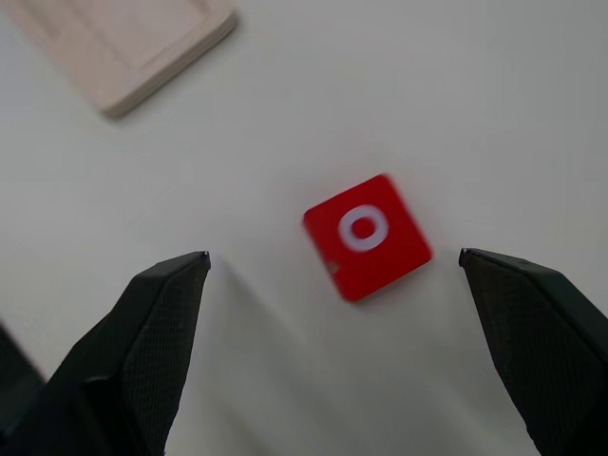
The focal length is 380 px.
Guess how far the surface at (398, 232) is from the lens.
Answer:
approximately 0.110 m
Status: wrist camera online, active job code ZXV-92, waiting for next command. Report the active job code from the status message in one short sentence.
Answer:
The active job code is ZXV-92.
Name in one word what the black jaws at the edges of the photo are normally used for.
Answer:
Gripping
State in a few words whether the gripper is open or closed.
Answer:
It is open
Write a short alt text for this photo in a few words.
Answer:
Red square piece with a ring on a white surface
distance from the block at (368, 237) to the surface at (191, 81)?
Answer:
approximately 0.082 m
